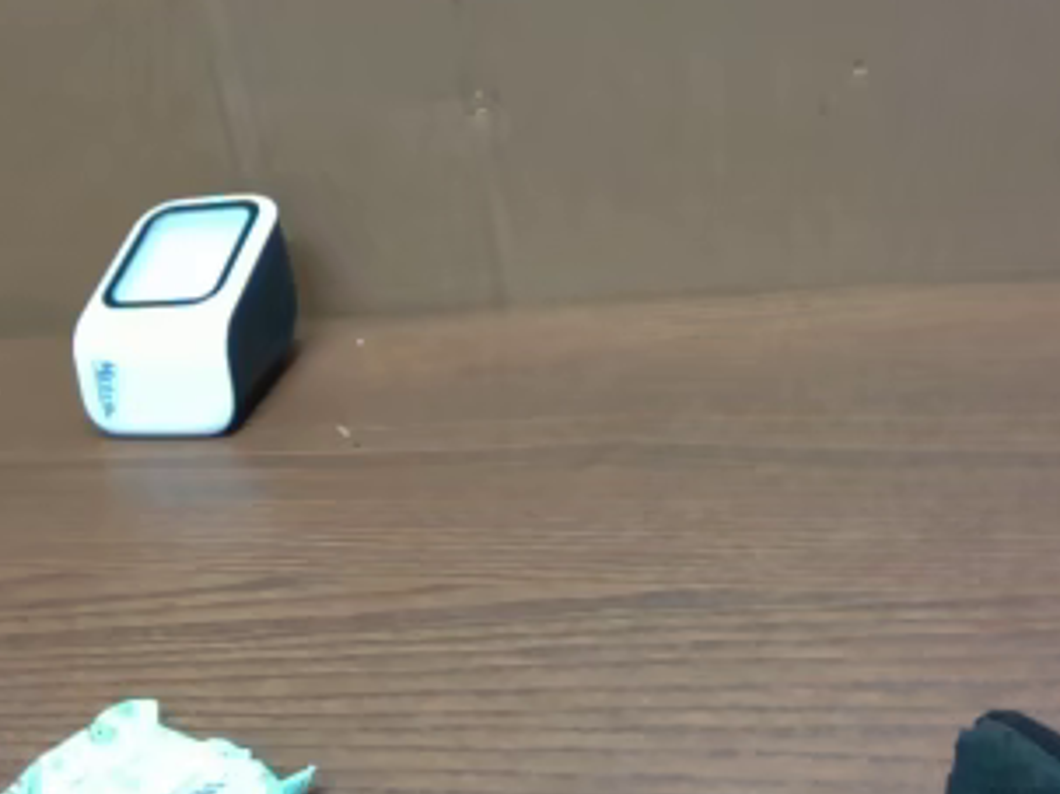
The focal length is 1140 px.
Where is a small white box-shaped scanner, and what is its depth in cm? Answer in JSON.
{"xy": [183, 341], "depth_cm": 56.1}
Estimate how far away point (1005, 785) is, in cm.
8.6
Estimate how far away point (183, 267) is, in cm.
59.8
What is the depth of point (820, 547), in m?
0.41
